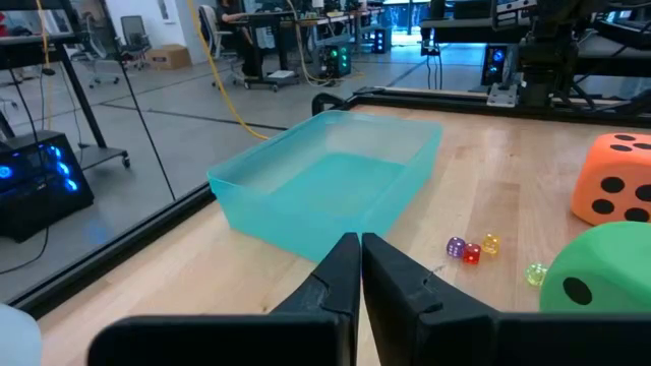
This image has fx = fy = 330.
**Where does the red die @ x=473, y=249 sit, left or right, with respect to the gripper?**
Right.

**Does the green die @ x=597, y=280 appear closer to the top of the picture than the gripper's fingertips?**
No.

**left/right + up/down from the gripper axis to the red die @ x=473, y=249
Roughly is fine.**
5 inches to the right; 4 inches down.

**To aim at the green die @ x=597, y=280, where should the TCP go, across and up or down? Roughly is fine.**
6 inches to the right; 2 inches down.

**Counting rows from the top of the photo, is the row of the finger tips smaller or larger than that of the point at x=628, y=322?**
Smaller.

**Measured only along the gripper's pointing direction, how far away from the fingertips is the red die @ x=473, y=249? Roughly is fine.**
6 inches.

